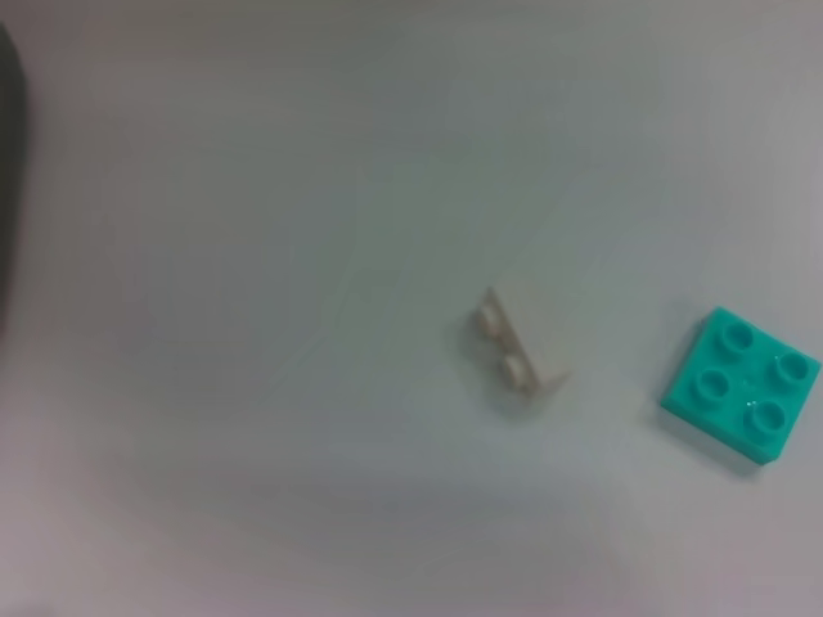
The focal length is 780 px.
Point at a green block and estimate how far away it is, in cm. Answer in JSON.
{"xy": [741, 386], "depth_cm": 20.8}
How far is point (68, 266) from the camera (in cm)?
22.6
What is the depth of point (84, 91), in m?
0.246
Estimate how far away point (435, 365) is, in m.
0.218
